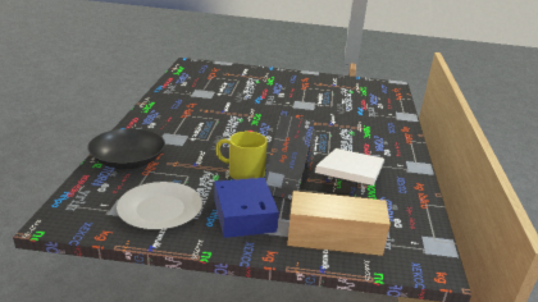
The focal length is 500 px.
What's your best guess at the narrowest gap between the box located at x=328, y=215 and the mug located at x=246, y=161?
~17 cm
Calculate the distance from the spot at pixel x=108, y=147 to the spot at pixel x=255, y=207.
~46 cm
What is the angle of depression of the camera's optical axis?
~28 deg
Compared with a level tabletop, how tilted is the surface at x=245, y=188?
~0 deg
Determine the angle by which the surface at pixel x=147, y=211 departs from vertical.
~89 deg
